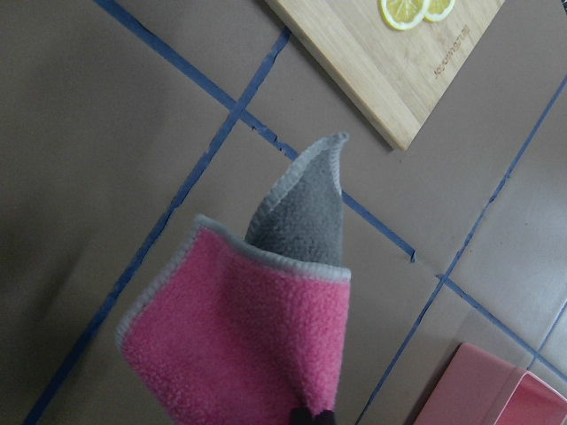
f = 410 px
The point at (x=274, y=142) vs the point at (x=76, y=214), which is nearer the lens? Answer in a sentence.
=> The point at (x=76, y=214) is in front.
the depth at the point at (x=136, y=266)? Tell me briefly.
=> Around 355 millimetres.
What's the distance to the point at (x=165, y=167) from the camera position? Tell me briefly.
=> Approximately 345 millimetres.
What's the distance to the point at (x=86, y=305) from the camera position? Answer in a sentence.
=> The camera is 342 millimetres from the point at (x=86, y=305).
